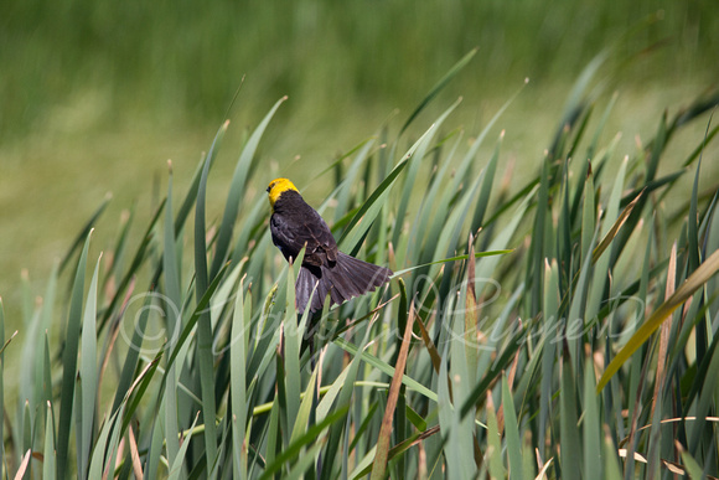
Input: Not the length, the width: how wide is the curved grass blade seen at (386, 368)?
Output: About 1.4 centimeters across.
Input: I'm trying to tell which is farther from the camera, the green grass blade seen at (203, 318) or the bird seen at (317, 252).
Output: The bird is deeper.
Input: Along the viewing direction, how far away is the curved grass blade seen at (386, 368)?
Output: Maybe 130.4 centimeters.
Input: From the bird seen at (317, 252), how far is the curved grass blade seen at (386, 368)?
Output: The distance is about 29.7 centimeters.
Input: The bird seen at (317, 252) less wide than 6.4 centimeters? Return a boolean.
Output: false
